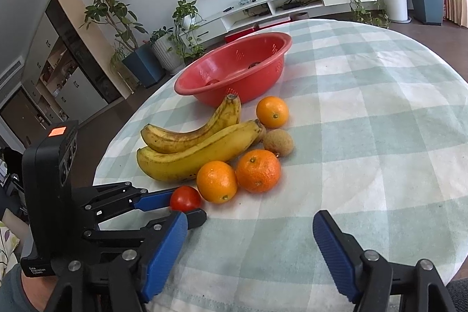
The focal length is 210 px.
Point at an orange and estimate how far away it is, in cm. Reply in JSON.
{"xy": [258, 168], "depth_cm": 17.2}
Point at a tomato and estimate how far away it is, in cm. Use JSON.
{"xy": [186, 198], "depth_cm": 18.5}
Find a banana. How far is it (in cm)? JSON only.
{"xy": [229, 142], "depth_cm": 19.5}
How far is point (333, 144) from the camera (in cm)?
18.9
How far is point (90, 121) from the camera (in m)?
3.227
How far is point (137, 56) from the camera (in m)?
2.050
